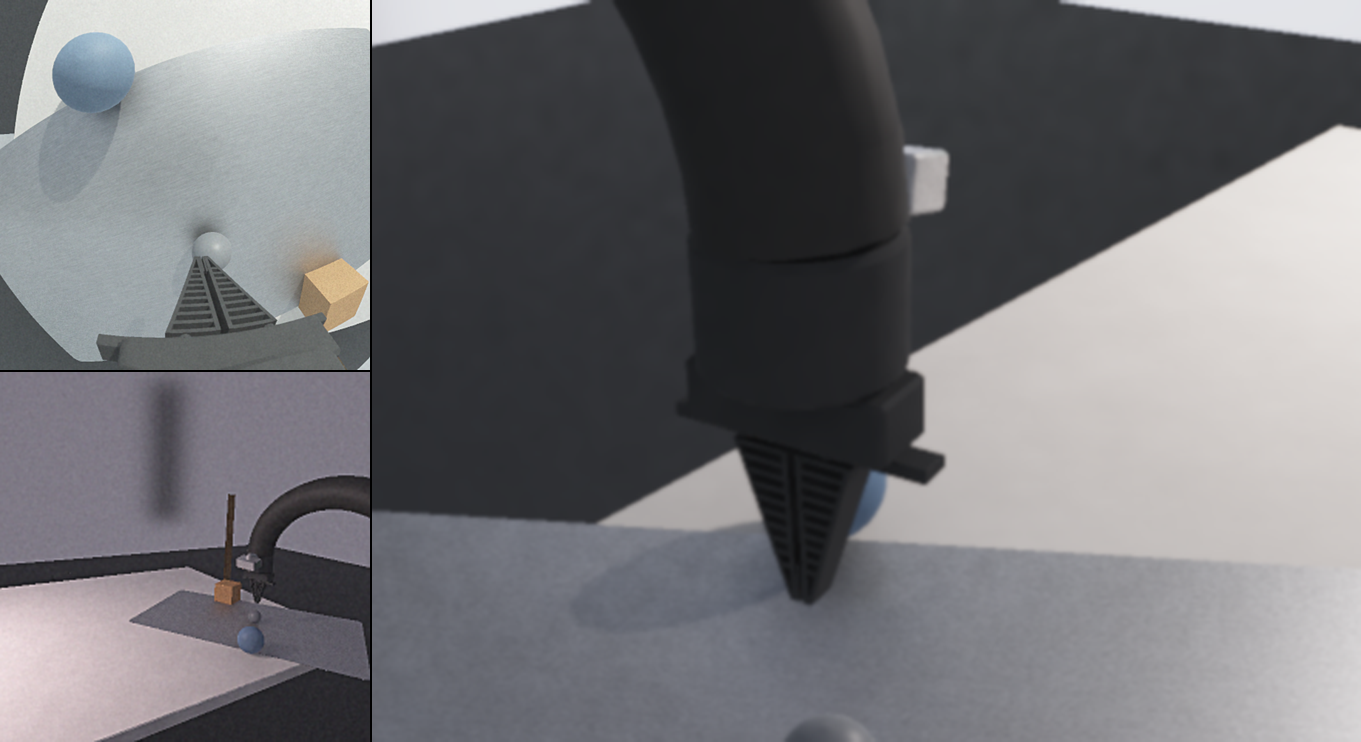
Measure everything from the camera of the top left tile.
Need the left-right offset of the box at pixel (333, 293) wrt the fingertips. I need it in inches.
7.0 inches right, approximately.
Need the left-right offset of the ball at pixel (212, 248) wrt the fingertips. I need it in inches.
0.7 inches right, approximately.
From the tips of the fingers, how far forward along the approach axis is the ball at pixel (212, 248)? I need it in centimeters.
I'd say 4.2 centimeters.
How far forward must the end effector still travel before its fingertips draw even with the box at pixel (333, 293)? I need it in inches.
Looks like 0.9 inches.
